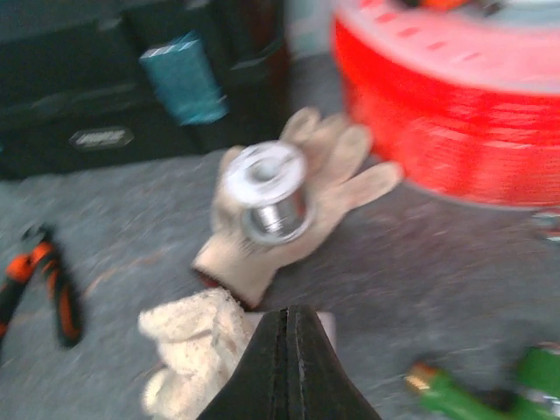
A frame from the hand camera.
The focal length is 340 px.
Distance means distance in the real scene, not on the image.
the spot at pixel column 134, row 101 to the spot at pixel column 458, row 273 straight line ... 0.300 metres
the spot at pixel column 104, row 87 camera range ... 0.287 metres
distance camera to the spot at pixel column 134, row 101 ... 0.293 metres
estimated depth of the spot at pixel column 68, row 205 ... 0.388 metres
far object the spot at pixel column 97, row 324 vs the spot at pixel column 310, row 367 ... The spot at pixel column 97, row 324
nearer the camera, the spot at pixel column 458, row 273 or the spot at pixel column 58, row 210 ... The spot at pixel column 458, row 273
